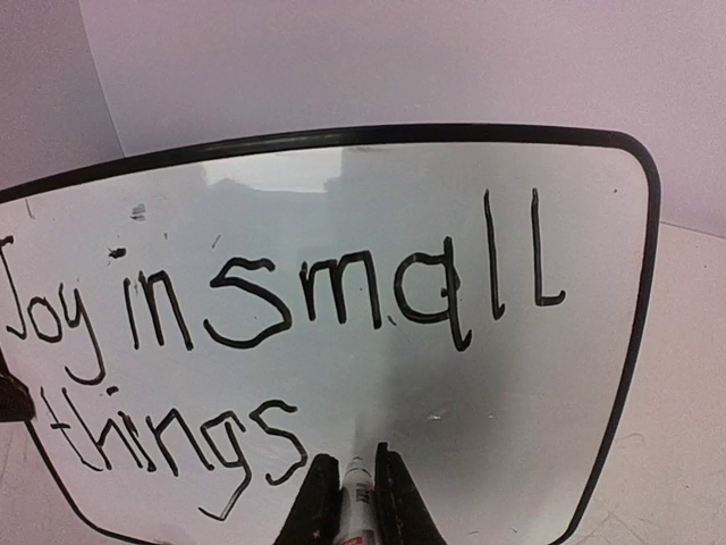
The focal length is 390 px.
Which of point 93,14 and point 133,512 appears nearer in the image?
point 133,512

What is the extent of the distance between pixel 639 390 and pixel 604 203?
241 millimetres

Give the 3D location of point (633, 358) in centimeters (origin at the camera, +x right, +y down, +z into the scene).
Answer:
(10.7, 3.3, 12.1)

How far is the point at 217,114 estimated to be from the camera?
570mm

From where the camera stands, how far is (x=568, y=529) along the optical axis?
0.477 feet

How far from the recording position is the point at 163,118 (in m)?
0.610

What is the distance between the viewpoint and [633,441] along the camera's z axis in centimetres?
22.2

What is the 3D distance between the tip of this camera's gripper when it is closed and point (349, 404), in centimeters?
3.6

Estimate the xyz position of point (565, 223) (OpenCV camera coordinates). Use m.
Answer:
(0.066, -0.016, 0.109)

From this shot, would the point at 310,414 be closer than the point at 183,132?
Yes

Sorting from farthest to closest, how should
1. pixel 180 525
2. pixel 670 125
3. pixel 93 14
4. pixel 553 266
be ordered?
pixel 93 14 > pixel 670 125 > pixel 180 525 > pixel 553 266

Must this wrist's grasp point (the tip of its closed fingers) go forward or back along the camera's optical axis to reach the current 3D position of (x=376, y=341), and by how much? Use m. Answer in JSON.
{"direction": "forward", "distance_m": 0.028}

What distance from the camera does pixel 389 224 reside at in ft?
0.368

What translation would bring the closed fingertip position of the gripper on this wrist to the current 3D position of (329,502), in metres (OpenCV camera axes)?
(-0.007, -0.002, -0.020)

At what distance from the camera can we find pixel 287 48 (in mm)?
464

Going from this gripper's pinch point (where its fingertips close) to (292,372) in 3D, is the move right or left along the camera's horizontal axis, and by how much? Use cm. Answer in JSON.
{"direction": "left", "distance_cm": 2.3}

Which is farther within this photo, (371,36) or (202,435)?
(371,36)

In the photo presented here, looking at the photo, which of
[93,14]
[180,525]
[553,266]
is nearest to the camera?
[553,266]

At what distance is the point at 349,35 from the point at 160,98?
367 mm

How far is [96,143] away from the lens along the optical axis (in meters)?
0.648

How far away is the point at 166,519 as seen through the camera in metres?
0.161

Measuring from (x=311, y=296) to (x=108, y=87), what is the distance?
2.494 ft

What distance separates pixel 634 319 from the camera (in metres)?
0.116

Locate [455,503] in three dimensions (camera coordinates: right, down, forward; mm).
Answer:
(43, 98, 143)

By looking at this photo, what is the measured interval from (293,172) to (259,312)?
4.5cm

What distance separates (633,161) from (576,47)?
1.194 ft

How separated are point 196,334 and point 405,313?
7.1cm
